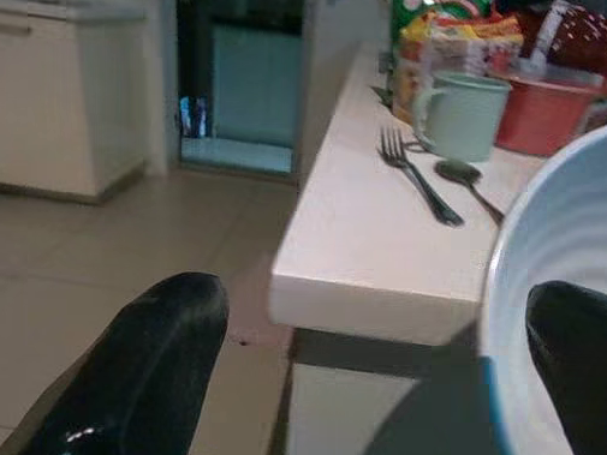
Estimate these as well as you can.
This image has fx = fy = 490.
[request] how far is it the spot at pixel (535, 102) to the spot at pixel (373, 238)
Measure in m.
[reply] around 0.340 m
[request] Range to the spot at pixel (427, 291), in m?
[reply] around 0.261 m
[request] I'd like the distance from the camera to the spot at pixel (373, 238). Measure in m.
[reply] around 0.318 m
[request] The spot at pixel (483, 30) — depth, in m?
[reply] around 0.619 m
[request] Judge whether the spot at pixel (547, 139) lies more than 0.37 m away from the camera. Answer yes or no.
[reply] yes
